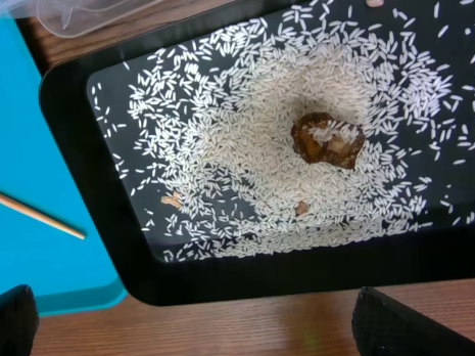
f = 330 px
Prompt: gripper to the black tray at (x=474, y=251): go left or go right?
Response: right

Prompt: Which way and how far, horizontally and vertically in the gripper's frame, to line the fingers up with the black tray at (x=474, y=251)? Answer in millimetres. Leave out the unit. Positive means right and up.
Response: 185, -60

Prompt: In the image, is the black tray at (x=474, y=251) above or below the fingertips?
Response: above

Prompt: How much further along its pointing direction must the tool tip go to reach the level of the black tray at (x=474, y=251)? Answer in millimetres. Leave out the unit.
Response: 108

